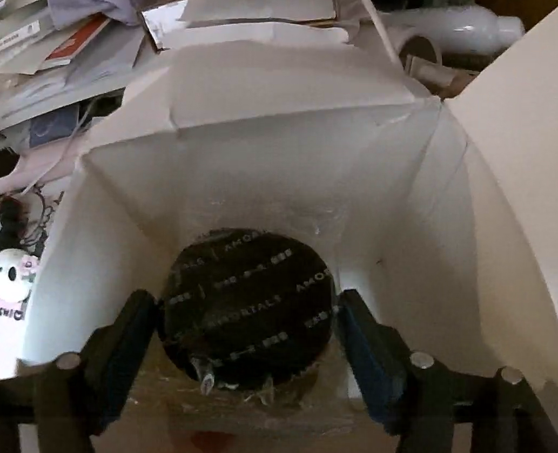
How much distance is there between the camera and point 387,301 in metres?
0.204

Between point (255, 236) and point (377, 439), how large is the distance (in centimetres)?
15.1

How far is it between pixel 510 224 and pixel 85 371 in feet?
0.420

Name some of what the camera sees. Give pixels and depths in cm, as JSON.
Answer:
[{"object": "black round tin", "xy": [247, 290], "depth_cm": 11.3}, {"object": "box", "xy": [435, 194], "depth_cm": 13.0}, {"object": "panda plush", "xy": [12, 271], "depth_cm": 20.0}]

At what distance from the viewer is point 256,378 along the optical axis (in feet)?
0.314

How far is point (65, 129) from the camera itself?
0.930 feet

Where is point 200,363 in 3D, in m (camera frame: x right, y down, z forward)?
(-0.024, 0.044, 0.096)

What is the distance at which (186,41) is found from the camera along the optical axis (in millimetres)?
214

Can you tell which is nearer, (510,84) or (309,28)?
(510,84)

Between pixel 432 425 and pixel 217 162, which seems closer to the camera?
pixel 432 425

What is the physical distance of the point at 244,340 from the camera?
0.101 meters

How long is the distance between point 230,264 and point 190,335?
0.100ft

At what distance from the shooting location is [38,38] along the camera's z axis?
0.237 metres

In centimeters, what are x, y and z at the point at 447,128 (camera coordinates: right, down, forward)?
(6.4, -3.5, 10.9)

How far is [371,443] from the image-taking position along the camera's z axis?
0.165 m

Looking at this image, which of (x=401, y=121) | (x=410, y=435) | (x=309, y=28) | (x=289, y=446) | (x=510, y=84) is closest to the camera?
(x=410, y=435)

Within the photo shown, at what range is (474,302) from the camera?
0.111 m

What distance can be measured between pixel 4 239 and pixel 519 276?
361 millimetres
